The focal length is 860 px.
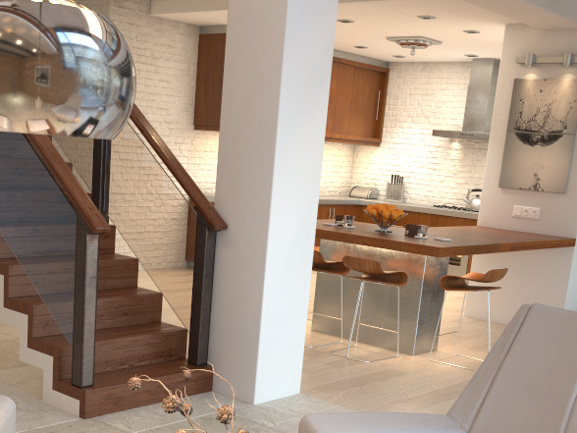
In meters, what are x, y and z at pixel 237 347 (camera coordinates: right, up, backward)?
(-0.30, -0.78, -5.11)

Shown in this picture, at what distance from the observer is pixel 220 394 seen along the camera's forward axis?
5193 mm

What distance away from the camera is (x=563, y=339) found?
3220 mm

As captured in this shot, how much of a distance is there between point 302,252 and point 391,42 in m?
5.87

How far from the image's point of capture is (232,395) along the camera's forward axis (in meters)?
5.14

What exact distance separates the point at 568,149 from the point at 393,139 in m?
4.54

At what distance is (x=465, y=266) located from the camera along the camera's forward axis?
36.6 ft

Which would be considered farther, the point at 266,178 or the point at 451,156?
the point at 451,156

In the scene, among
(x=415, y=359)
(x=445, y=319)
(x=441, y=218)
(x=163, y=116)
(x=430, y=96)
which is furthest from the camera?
(x=430, y=96)

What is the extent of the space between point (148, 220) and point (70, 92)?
4.23 meters

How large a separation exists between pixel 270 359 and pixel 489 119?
715 cm

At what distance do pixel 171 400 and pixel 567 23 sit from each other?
6735 mm

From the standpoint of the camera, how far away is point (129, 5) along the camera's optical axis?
9.46 meters

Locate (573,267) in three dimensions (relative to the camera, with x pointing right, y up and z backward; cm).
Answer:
(265, -49, -818)

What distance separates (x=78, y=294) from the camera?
4.50 metres

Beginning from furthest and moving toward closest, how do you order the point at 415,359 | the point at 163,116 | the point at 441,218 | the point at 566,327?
the point at 441,218
the point at 163,116
the point at 415,359
the point at 566,327

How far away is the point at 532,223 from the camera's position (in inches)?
330

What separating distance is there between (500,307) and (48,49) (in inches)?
305

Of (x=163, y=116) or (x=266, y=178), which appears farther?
(x=163, y=116)

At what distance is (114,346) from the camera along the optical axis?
4.91 m

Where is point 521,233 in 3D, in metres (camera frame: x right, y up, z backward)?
(2.17, -0.17, -8.23)

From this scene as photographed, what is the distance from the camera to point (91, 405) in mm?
4500
